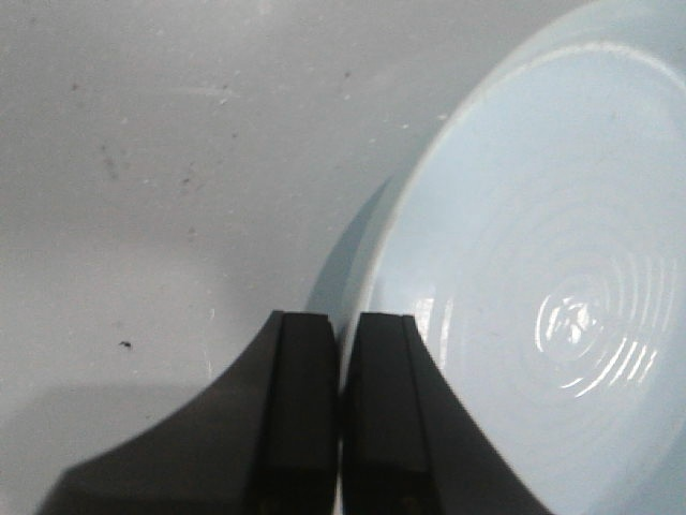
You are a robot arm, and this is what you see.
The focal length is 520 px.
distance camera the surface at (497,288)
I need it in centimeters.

15.6 cm

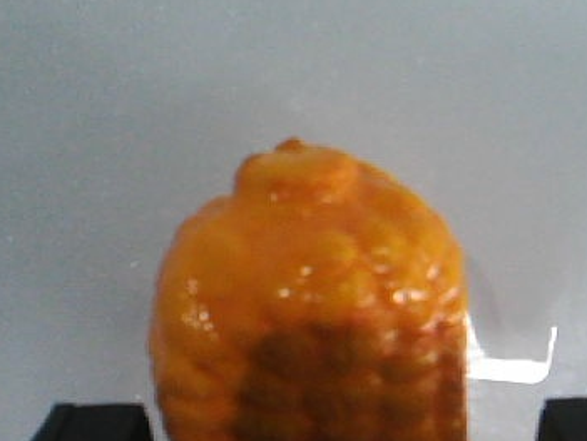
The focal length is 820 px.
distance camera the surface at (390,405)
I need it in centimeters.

9.7 cm

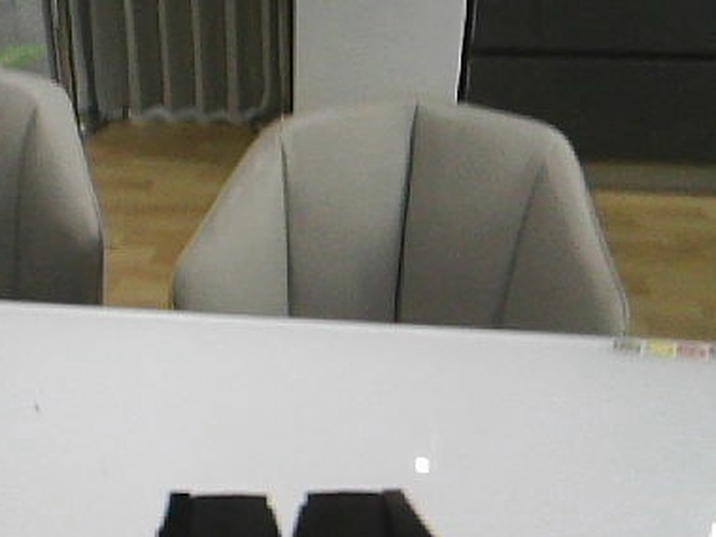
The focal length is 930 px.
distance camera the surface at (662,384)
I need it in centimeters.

84.4 cm

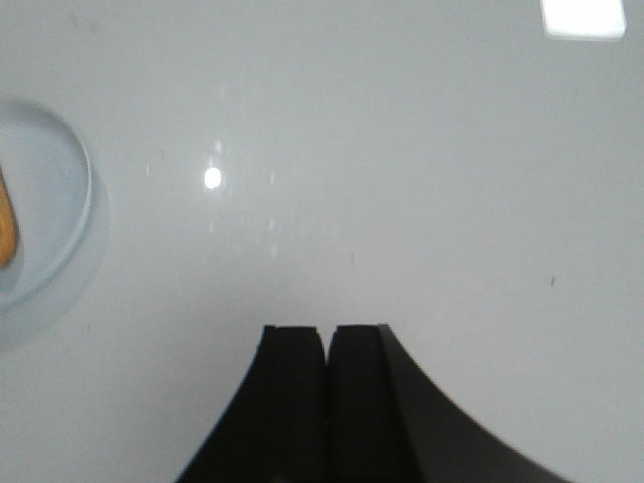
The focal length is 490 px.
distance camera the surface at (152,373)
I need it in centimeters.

34.9 cm

